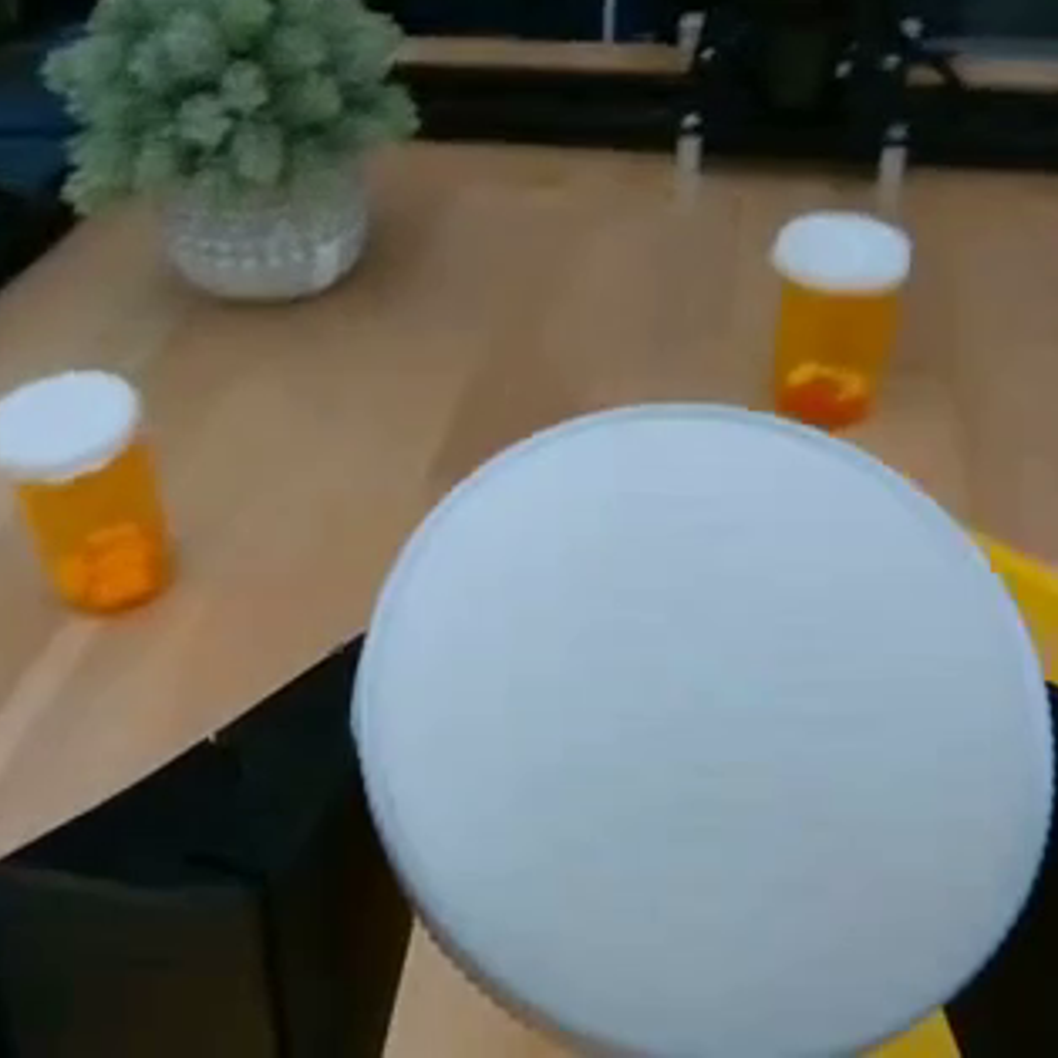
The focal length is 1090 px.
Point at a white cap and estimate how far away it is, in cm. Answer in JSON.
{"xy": [702, 719], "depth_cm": 6.7}
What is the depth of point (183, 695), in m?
0.31
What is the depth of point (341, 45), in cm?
42.2
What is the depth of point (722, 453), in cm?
7.4
